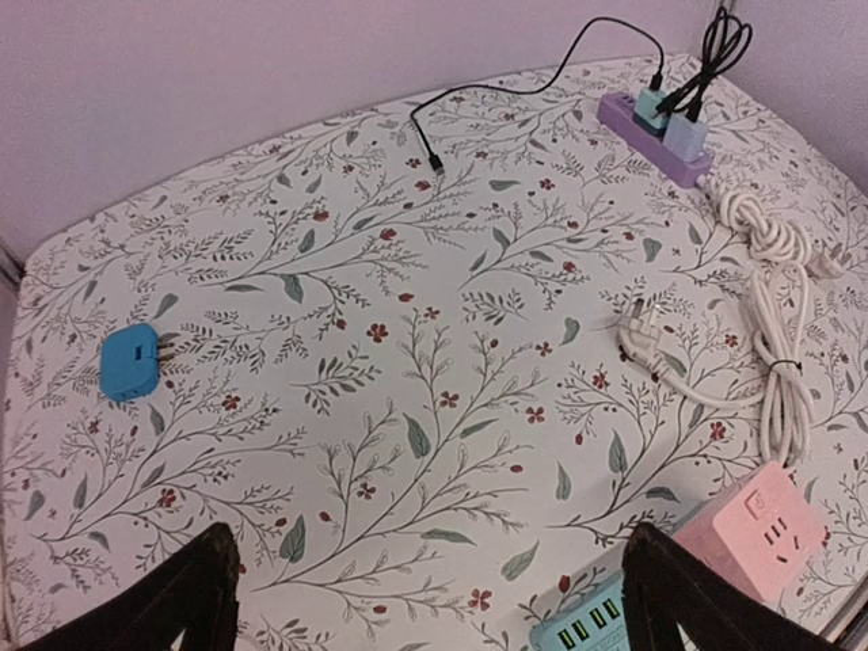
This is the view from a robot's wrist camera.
[request] What's the left/right, up/down, in/out move that gets the jaws onto the pink cube in centimeters?
[reply] 16.8 to the right; 8.7 down; 5.5 forward
[request] If we only count the gripper's forward direction, how far is the small blue block @ (128, 362) from the fingertips in centimeters? Leave out the unit.
[reply] 22.7
[request] How big is the sideways gap from the hand to the small blue block @ (128, 362), and which way in centimeters?
[reply] 25.7 to the left
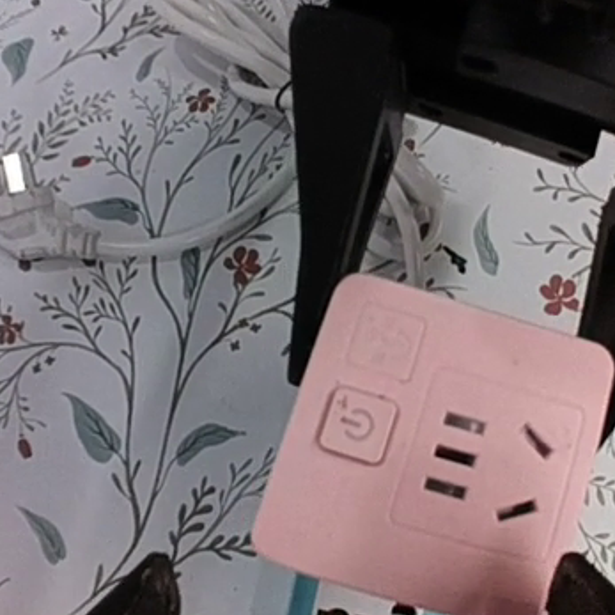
[request] What's the left/right, up/down, in/out move that gets the jaws onto the pink square socket in centimeters?
[reply] 1.2 to the right; 0.9 up; 1.8 forward
